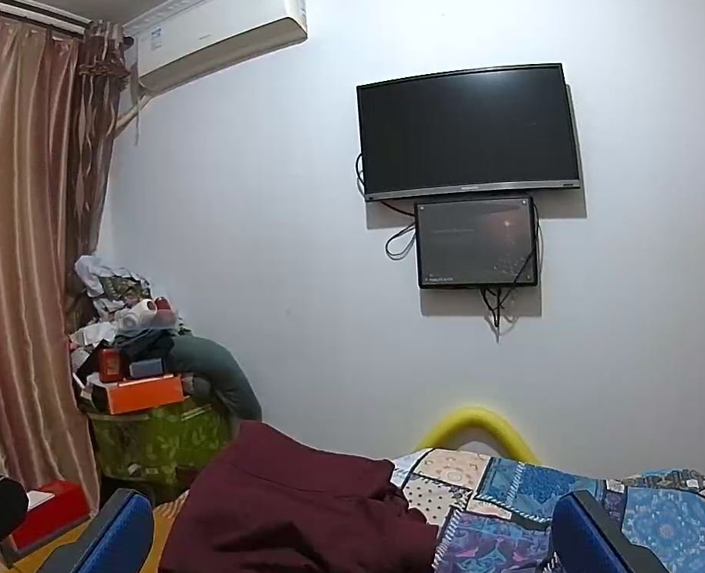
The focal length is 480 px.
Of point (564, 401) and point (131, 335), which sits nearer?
point (564, 401)

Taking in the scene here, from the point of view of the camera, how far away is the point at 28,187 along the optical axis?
1.58 metres

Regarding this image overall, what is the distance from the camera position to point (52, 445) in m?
1.52

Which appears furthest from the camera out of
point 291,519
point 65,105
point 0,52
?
point 65,105

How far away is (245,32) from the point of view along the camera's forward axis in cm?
169.1

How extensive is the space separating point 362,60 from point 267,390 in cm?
134.0

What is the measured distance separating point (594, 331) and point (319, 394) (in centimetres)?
102.2

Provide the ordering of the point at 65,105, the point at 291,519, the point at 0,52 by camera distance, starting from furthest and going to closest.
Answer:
the point at 65,105 > the point at 0,52 > the point at 291,519

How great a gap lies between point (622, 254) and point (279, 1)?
1.55 m

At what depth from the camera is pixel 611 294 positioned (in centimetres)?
139.5

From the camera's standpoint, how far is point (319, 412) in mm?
1773

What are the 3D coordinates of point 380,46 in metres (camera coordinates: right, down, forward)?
(0.105, -0.913, 1.641)

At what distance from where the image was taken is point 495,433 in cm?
151.4

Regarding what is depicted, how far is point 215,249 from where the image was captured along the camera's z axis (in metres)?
1.91

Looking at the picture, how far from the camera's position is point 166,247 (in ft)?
6.58

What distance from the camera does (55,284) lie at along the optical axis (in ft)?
5.52

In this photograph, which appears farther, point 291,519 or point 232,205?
point 232,205

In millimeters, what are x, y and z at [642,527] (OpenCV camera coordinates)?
(524, 404, 654)

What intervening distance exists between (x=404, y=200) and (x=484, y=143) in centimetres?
34.3

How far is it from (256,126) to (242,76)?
0.26m

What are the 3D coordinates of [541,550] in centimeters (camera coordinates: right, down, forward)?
(30.6, 40.8, 63.0)

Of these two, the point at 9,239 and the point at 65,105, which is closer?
the point at 9,239

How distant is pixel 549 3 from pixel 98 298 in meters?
2.18
